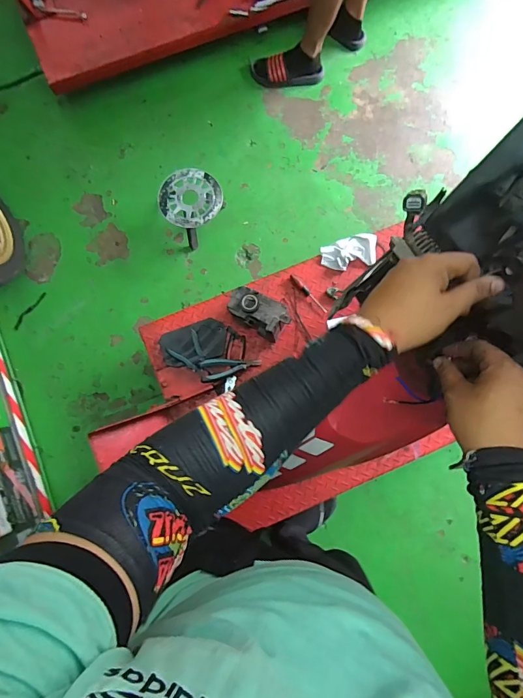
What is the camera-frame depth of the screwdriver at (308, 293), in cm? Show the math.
Opposite edges: (290, 275), (327, 312)
True span across the view ≈ 16.8 cm
Apparent span = √((327 − 290)² + (312 − 275)²) = 52 px
Focal length ≈ 390 px
Distance from the camera = focal length × true span ÷ apparent span = 390 × 16.8 ÷ 52 = 126.0 cm
